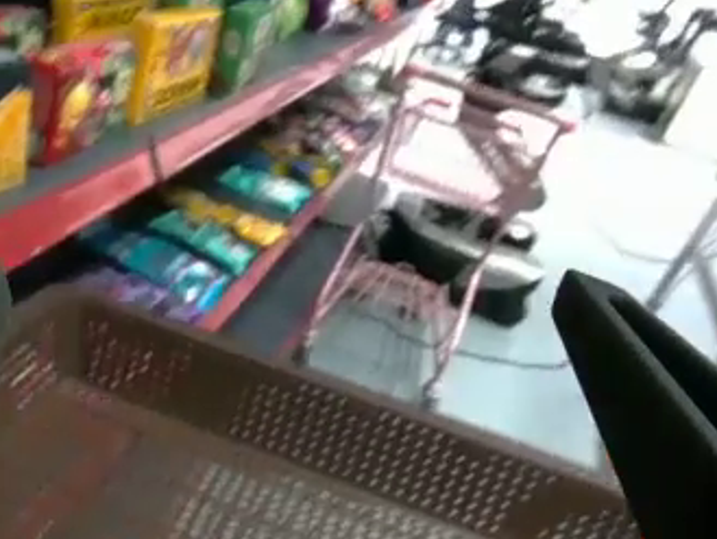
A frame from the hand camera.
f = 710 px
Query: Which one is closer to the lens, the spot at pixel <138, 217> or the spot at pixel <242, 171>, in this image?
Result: The spot at pixel <138, 217>.
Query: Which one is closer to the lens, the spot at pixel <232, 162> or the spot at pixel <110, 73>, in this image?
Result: The spot at pixel <110, 73>.
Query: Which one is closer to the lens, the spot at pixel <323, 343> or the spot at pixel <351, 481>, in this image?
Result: The spot at pixel <351, 481>.
